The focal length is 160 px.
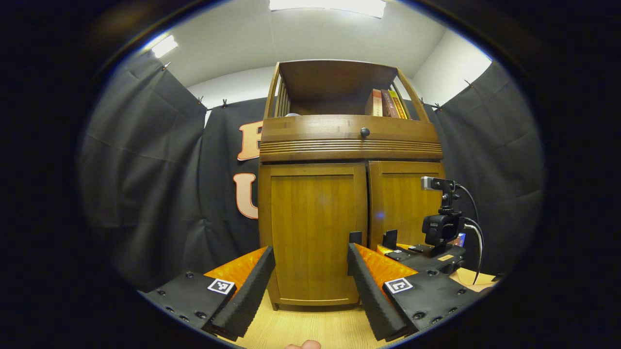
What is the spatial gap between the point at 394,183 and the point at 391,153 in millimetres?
91

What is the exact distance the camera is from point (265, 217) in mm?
369

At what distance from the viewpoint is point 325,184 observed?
38.2cm

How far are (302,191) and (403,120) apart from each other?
39.8 centimetres

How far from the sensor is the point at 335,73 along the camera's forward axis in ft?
2.015

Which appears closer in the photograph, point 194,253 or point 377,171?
point 377,171

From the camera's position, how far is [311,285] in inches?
13.43

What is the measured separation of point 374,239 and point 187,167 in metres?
1.082

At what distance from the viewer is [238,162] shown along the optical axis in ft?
3.121

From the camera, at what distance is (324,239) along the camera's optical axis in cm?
36.0

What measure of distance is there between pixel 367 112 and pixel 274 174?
23.88 inches

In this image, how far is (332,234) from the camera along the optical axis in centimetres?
36.1

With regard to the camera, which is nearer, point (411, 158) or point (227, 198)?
point (411, 158)

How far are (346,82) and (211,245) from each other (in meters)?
1.394

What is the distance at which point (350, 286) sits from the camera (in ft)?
1.092

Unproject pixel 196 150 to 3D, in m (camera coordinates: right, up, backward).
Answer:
(-0.803, 0.216, -0.884)

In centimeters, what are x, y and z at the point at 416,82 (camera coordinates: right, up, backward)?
(164.0, 165.6, -151.1)

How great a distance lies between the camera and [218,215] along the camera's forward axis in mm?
898

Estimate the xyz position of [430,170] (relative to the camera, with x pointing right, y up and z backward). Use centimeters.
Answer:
(36.2, 2.3, -36.2)

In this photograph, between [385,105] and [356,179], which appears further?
[385,105]

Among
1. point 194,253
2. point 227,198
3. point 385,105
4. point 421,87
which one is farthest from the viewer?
point 421,87

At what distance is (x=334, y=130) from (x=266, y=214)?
0.311 meters

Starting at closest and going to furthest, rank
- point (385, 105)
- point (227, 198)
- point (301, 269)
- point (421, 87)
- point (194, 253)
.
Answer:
1. point (301, 269)
2. point (385, 105)
3. point (194, 253)
4. point (227, 198)
5. point (421, 87)
